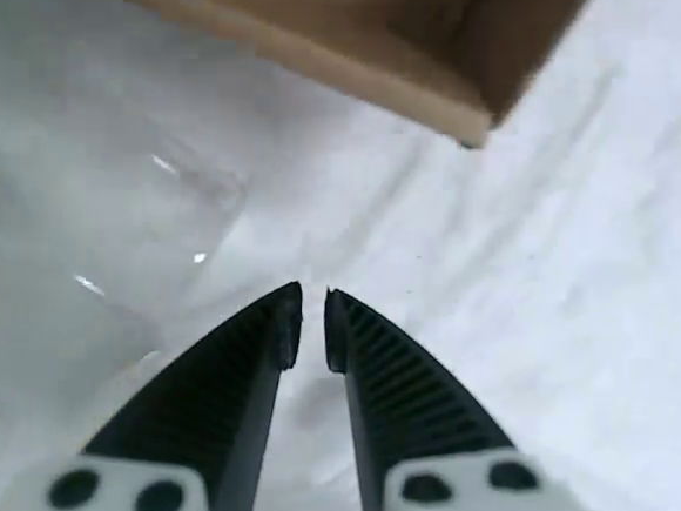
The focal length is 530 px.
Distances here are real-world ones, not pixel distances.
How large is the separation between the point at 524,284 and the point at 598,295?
21 millimetres

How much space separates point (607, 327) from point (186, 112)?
13.2 centimetres

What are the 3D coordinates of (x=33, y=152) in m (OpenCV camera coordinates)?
(-0.080, -0.027, 0.138)

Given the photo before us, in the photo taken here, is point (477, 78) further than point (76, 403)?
No

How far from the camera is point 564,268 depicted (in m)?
0.148

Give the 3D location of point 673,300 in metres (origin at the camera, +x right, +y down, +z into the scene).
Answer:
(0.095, 0.013, 0.152)

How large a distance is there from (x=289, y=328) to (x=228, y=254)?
1.39 inches

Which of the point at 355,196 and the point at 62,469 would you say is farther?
the point at 355,196

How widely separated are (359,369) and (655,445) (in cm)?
13.0

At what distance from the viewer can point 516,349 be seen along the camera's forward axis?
162 millimetres

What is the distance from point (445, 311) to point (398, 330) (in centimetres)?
4.0

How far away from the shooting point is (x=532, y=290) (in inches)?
5.98

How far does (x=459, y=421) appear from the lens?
0.091 m

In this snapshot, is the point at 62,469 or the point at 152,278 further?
the point at 152,278

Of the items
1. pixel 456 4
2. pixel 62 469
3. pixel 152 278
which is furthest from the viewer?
pixel 152 278

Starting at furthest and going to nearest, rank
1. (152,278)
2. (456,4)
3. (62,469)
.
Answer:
(152,278)
(456,4)
(62,469)

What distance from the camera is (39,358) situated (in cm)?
16.9

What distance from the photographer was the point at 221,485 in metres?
0.078

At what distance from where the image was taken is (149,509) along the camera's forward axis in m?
0.070

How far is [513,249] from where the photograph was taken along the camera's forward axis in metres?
0.146

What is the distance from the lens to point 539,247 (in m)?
0.145

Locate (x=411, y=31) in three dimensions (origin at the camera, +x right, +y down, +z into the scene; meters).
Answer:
(0.016, -0.050, 0.117)
